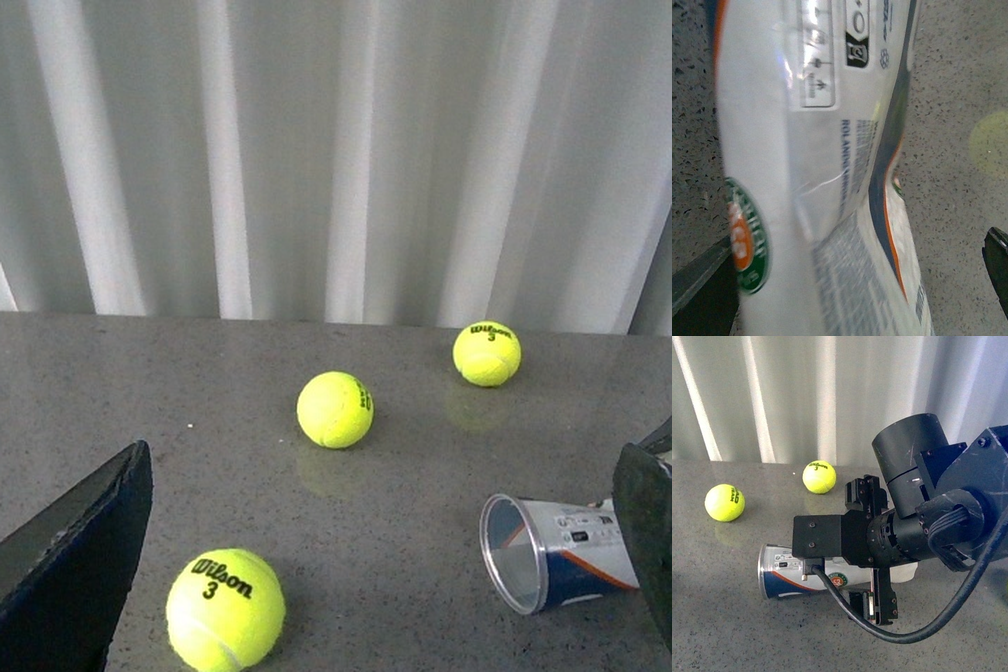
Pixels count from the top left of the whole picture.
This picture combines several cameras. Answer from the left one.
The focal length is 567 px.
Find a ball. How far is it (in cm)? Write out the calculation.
Pixel: (225, 610)
Endpoints: (166, 611), (286, 611)
Apparent size = 286 − 166 = 120 px
Physical size ≈ 6.9 cm
Distance from the camera = focal length × physical size / apparent size = 567 × 6.9 / 120 = 32.6 cm
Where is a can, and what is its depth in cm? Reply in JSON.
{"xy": [554, 554], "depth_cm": 32.5}
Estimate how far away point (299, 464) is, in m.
0.487
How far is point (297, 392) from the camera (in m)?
0.576
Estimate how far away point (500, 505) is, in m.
0.411
